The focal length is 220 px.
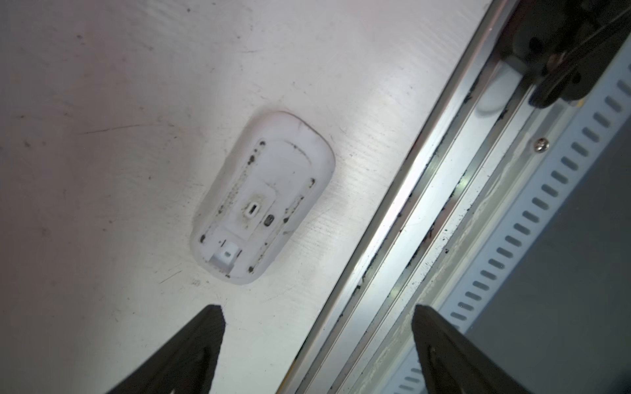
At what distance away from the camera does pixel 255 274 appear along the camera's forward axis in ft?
0.47

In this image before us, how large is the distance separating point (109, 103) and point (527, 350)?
394mm

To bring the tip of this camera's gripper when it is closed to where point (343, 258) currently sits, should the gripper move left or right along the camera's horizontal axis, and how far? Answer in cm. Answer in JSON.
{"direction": "right", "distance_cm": 2.1}

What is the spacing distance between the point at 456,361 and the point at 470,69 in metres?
0.15

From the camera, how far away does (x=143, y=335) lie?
0.18 metres

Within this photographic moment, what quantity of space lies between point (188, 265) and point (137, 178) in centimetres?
6.7

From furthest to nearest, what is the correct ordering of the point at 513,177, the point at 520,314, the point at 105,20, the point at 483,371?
the point at 520,314 → the point at 513,177 → the point at 105,20 → the point at 483,371

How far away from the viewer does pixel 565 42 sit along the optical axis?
130 millimetres

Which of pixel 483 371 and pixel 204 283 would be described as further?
pixel 204 283

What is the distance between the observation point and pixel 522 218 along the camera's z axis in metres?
0.17

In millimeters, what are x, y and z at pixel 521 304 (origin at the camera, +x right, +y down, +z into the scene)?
(185, 94, 199)

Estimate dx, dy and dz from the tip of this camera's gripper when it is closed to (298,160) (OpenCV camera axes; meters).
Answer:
(-0.010, -0.068, 0.026)

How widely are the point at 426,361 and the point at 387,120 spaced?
0.12 m

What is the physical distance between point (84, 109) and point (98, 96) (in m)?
0.01

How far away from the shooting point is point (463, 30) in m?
0.14

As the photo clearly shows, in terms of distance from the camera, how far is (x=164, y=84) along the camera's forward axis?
0.13 meters

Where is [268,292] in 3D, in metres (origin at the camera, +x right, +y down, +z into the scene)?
(-0.039, 0.074, 0.177)

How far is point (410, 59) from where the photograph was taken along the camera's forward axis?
138 millimetres

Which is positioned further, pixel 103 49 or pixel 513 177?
pixel 513 177

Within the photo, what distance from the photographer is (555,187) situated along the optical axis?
0.547 feet

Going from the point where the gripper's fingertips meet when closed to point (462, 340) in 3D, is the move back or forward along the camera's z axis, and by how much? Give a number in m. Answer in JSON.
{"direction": "back", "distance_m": 0.023}

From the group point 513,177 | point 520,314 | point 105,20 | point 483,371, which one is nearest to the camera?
point 483,371

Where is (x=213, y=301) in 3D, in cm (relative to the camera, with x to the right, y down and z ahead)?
(-8.3, 8.1, 17.6)

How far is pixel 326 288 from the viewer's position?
0.594ft

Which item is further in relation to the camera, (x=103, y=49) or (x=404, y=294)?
(x=404, y=294)

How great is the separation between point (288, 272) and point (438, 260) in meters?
0.12

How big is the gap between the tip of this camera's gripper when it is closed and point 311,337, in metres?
0.12
